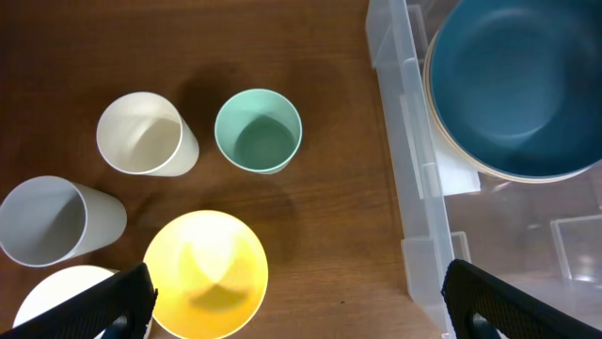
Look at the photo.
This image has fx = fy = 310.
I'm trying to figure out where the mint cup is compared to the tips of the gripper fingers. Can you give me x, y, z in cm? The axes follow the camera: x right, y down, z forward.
(-4.8, -8.8, 24.9)
